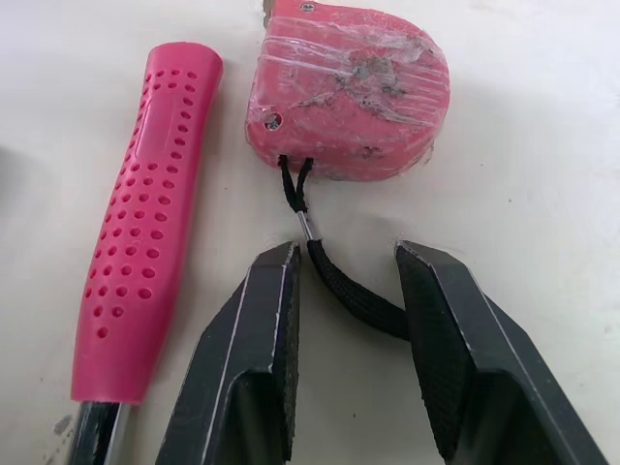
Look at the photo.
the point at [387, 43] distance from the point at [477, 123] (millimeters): 40
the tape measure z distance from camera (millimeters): 102
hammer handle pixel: [146, 222]
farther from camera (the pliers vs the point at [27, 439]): Not in view.
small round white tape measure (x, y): Not in this picture.
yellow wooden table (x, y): Yellow wooden table not found.
